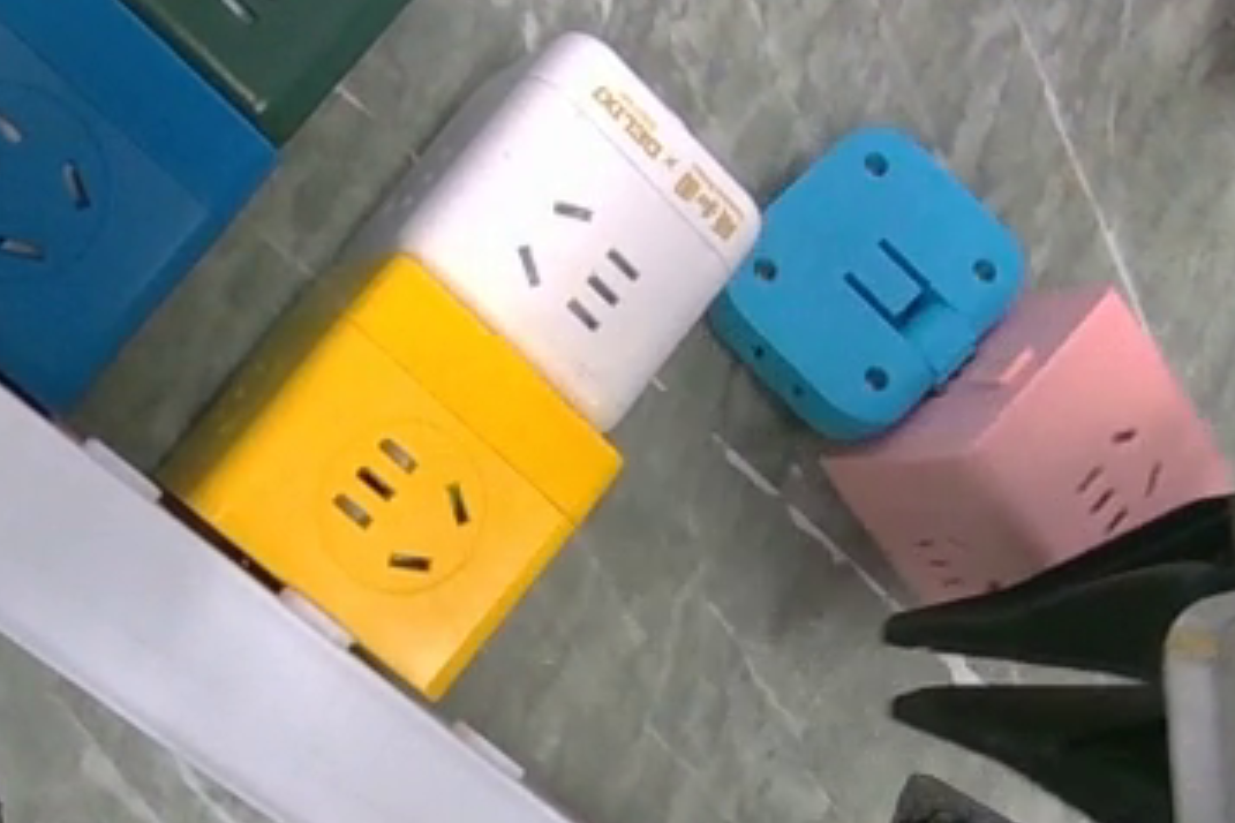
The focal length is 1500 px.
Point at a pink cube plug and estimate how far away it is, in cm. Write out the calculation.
Pixel: (1060, 447)
Edge pixels: (888, 553), (1167, 367)
Apparent size = sqrt((1167 - 888)^2 + (553 - 367)^2) = 335 px
Actual size: about 7.7 cm
Distance from the camera = focal length * actual size / apparent size = 1500 * 7.7 / 335 = 34.5 cm
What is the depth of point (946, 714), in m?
0.328
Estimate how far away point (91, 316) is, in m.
0.244
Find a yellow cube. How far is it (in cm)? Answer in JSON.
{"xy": [389, 465], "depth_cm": 26.5}
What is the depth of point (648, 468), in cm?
35.8
